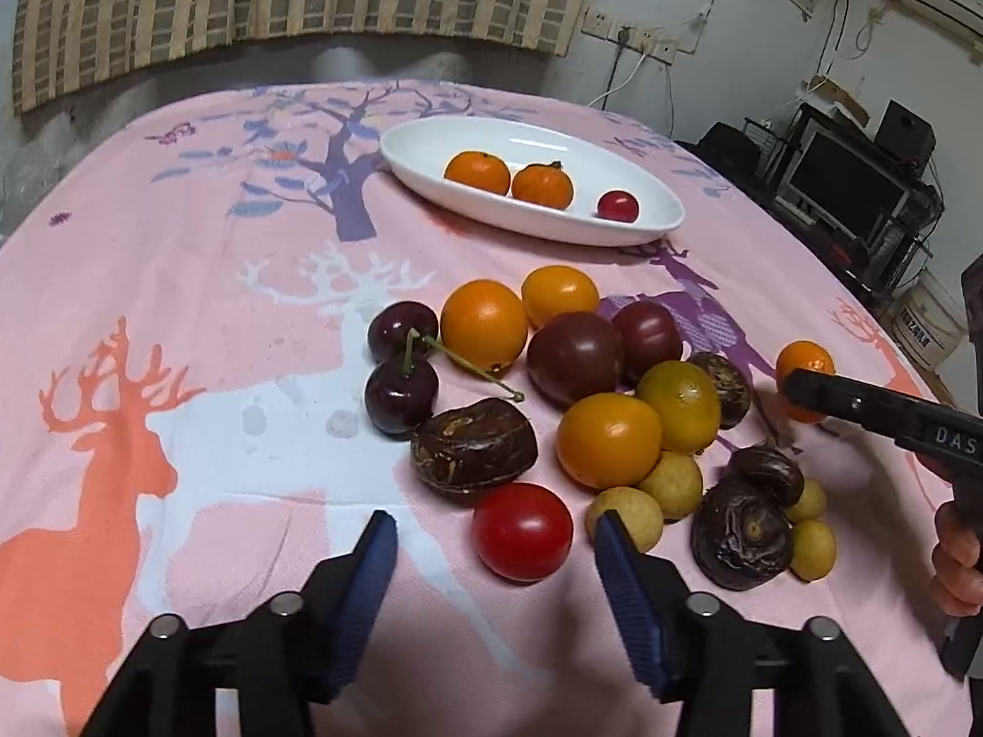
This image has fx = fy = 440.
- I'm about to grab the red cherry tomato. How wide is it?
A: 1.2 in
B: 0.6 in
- A
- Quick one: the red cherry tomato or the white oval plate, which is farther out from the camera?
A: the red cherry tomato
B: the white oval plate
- B
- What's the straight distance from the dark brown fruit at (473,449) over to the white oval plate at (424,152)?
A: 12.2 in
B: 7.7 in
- A
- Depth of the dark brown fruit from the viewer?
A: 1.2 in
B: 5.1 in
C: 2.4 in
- B
